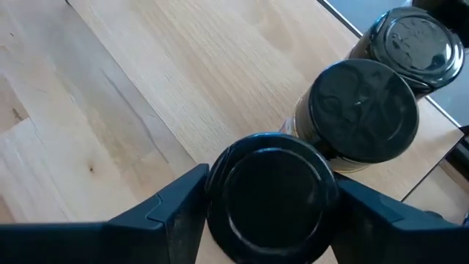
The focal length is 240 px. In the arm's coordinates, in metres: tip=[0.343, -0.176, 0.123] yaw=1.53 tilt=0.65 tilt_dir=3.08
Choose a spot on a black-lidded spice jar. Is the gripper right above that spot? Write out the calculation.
Black-lidded spice jar: pixel (271, 194)
Going straight down, the gripper lands at: (261, 172)
Error right in the picture ~ -0.001 m
Error up in the picture ~ -0.011 m
Picture right, in the arm's axes = (cos(yaw), sin(yaw)) = (cos(1.53), sin(1.53)) = (0.041, 0.999)
Picture up, in the arm's axes = (-sin(yaw), cos(yaw)) = (-0.999, 0.041)
Move = error right * picture right + error up * picture up = -0.001 * (0.041, 0.999) + (-0.011) * (-0.999, 0.041) = (0.011, -0.001) m
New position = tip + move = (0.343, -0.176) + (0.011, -0.001) = (0.354, -0.177) m
Length of the move = sqrt(0.011**2 + (-0.001)**2) = 0.011 m
Lined up (within 0.02 m)? 0.011 < 0.02, so yes
